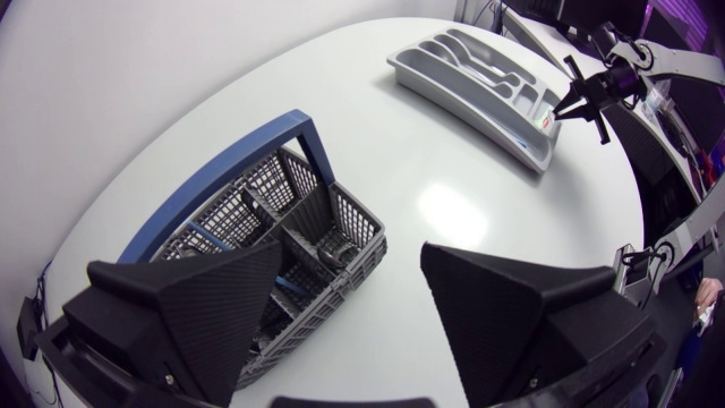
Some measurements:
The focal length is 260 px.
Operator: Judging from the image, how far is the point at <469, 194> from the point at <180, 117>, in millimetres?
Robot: 624 mm
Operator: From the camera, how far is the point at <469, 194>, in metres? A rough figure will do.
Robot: 0.36 m
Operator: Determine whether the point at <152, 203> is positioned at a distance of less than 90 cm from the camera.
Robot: Yes
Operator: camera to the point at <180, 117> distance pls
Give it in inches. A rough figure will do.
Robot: 20 in
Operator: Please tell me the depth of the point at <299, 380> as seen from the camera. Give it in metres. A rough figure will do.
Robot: 0.24 m
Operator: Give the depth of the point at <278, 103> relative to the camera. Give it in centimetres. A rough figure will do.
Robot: 48 cm
